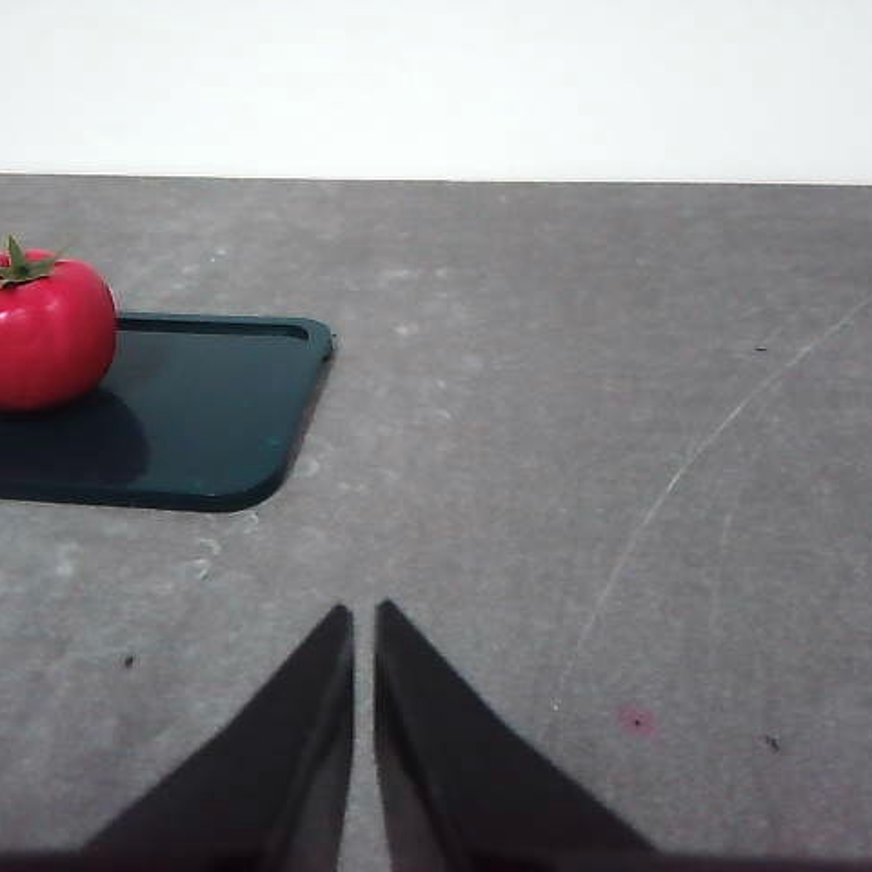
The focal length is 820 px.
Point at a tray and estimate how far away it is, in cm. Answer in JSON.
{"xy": [197, 413], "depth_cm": 38.7}
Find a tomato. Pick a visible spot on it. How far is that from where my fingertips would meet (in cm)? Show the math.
Where the fingertips would meet: at (366, 630), depth ≈ 12.3 cm
Tomato: at (15, 322), depth ≈ 35.2 cm
Forward = object depth − fingertip depth = 35.2 − 12.3 = 22.9 cm
Right of the fingertips ≈ -14.8 cm
Down from the fingertips ≈ -7.7 cm
Straight-line distance = √(forward² + right² + down²) = √(22.9² + (-14.8)² + (-7.7)²) = 28.3 cm
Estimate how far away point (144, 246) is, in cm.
58.3
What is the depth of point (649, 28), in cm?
61.1
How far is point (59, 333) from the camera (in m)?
0.361
